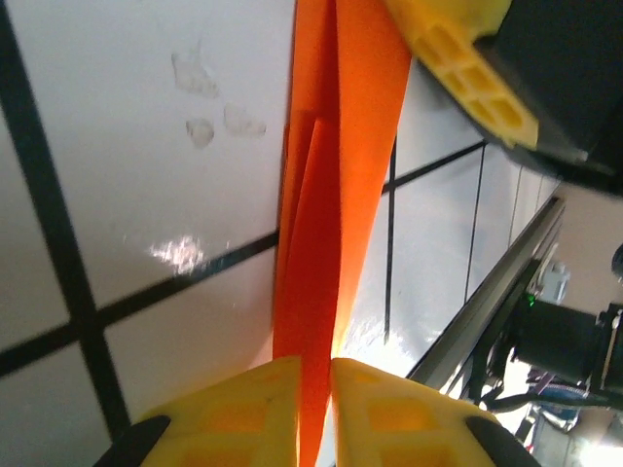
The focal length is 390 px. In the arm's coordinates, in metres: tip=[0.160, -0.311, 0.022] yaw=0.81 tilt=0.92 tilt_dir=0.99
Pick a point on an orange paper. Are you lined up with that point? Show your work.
Orange paper: pixel (351, 53)
Where the gripper would land if it went straight down: (306, 371)
Gap right in the image ≈ 0.027 m
Gap up in the image ≈ 0.075 m
Image right, in the arm's axes = (cos(yaw), sin(yaw)) = (cos(0.81), sin(0.81)) = (0.689, 0.724)
Image up, in the arm's axes = (-sin(yaw), cos(yaw)) = (-0.724, 0.689)
Move = gap right × image right + gap up × image up = 0.027 × (0.689, 0.724) + 0.075 × (-0.724, 0.689) = (-0.036, 0.071) m
Goal = tip + move = (0.160, -0.311) + (-0.036, 0.071) = (0.124, -0.240) m
Distance to move = √((-0.036)² + 0.071²) = 0.080 m
Lined up (within 0.02 m)? 0.080 ≥ 0.02, so no
